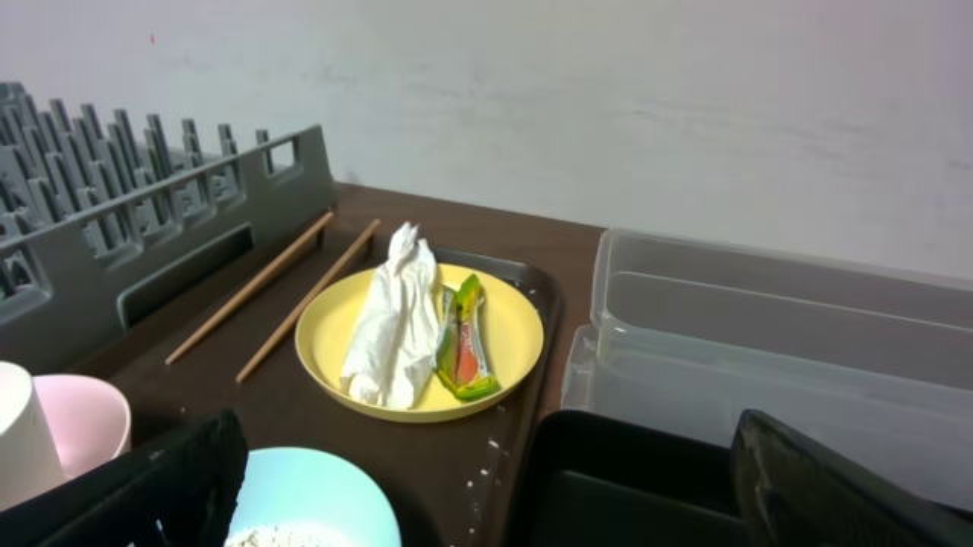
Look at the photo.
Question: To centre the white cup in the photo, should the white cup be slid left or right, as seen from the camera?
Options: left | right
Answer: right

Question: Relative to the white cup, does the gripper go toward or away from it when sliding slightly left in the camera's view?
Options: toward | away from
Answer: toward

